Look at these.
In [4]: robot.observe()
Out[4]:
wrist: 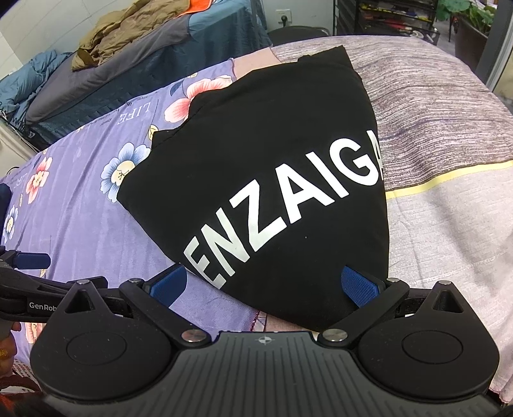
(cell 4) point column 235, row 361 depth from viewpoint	2 inches
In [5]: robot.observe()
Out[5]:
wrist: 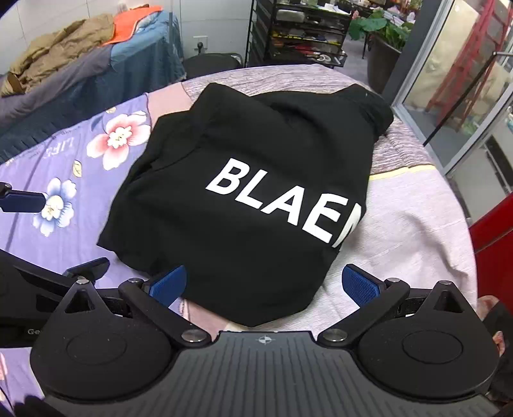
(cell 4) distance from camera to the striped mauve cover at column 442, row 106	10 inches
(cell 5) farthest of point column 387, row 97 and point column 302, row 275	Point column 387, row 97
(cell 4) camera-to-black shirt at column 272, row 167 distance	9 inches
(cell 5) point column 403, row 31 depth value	61 inches
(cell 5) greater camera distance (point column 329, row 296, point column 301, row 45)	Point column 301, row 45
